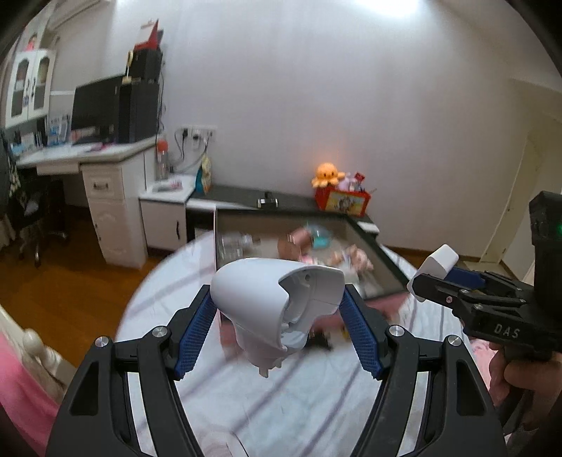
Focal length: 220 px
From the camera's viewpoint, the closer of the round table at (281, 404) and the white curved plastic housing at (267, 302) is the white curved plastic housing.
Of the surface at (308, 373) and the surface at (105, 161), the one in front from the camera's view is the surface at (308, 373).
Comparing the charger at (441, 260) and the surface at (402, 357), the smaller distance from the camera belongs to the surface at (402, 357).
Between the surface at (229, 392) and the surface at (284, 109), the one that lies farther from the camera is the surface at (284, 109).
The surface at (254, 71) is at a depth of 107.1 centimetres.
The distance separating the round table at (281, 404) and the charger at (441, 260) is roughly 20.1 centimetres.
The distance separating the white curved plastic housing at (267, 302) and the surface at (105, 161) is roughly 115.7 centimetres.
